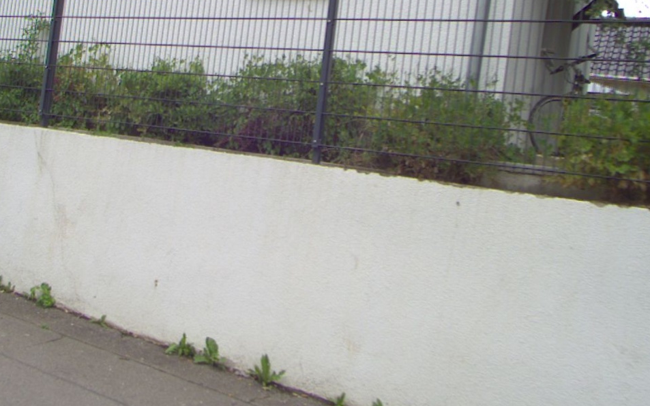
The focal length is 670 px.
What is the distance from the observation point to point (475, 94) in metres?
5.03

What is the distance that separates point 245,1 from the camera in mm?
5960

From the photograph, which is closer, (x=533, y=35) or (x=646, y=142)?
(x=646, y=142)

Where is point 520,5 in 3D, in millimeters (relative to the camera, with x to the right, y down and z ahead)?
(1433, -1420, 5160)

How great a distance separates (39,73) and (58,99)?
0.50 metres

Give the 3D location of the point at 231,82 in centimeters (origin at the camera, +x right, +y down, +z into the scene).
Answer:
(-84, -104, 591)

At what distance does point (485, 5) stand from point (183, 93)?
2.49 meters

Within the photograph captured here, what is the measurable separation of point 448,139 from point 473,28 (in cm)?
90

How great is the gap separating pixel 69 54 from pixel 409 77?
10.9 ft

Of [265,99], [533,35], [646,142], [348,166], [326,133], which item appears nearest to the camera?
[646,142]

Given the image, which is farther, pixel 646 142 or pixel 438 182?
pixel 438 182

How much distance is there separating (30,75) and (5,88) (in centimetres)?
33

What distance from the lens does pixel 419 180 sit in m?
4.05

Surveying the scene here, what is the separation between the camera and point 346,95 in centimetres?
530

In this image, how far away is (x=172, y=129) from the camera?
4.83 meters

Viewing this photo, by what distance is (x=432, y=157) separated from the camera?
429cm

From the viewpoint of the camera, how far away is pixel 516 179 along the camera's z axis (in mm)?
4672

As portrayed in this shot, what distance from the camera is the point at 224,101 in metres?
5.58

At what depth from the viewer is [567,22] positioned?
26.4ft

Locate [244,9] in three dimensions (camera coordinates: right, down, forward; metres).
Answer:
(-0.73, -1.69, 5.96)

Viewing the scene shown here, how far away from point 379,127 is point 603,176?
1361mm

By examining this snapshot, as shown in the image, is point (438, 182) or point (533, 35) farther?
point (533, 35)

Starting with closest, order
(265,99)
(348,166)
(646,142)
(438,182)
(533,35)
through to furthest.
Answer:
(646,142)
(438,182)
(348,166)
(265,99)
(533,35)
